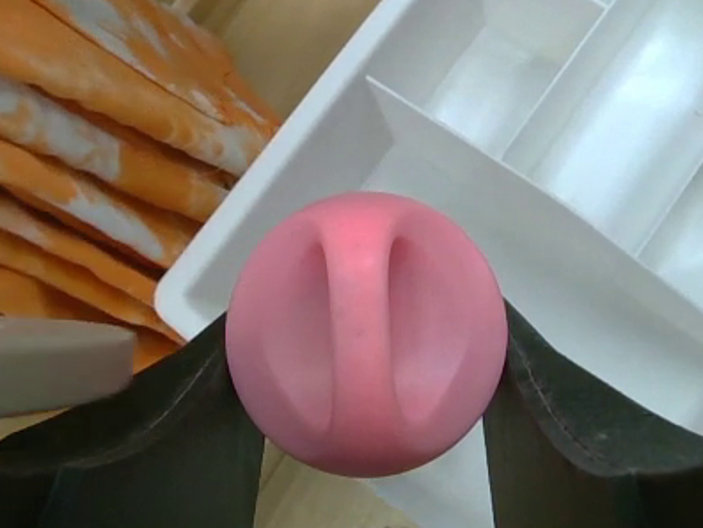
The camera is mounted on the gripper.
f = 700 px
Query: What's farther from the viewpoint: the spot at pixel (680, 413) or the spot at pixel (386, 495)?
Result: spot at pixel (680, 413)
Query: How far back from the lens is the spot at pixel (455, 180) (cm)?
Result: 26.2
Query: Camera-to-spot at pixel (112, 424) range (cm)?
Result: 8.3
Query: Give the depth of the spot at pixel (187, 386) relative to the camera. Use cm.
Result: 9.7
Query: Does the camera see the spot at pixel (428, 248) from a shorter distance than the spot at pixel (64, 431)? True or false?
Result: false
